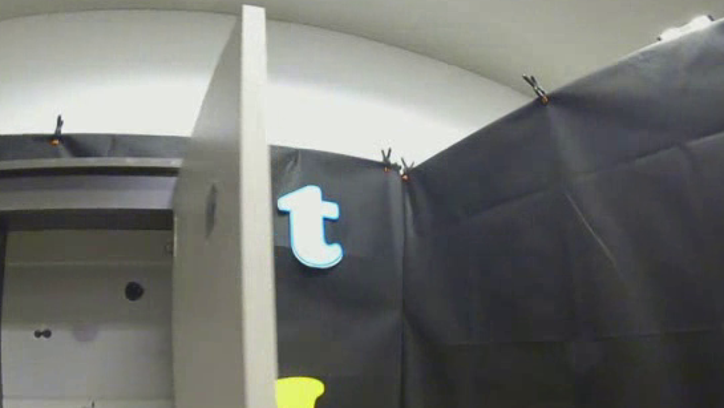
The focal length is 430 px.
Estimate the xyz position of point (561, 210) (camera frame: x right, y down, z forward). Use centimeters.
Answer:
(43.2, -1.2, 88.8)

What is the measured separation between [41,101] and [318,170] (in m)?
0.908

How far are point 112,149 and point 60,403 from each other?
767 millimetres

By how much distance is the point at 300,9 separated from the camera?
1.710 metres

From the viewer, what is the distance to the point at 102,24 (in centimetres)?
132.2

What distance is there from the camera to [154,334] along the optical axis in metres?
0.687

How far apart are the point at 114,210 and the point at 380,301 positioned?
32.82 inches

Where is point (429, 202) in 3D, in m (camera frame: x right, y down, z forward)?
(0.197, -0.011, 1.274)

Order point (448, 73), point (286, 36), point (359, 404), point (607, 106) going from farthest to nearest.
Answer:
point (448, 73) → point (286, 36) → point (359, 404) → point (607, 106)

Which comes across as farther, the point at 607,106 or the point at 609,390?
the point at 607,106

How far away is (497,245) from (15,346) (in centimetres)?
105.9

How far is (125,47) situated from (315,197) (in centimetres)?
93.3

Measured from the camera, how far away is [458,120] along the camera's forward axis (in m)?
1.794

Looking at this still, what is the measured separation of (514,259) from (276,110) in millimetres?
895

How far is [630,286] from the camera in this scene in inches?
27.67

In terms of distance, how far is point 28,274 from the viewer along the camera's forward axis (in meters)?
0.628

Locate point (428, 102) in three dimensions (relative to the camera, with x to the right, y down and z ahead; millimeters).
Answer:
(280, -491, 1762)

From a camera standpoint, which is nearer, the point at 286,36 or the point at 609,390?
the point at 609,390

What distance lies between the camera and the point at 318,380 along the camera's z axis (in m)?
1.029

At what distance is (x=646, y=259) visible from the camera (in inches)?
27.09

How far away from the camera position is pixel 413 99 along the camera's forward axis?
5.672 feet

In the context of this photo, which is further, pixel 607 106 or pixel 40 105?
pixel 40 105

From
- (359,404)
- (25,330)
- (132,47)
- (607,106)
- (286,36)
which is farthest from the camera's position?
(286,36)
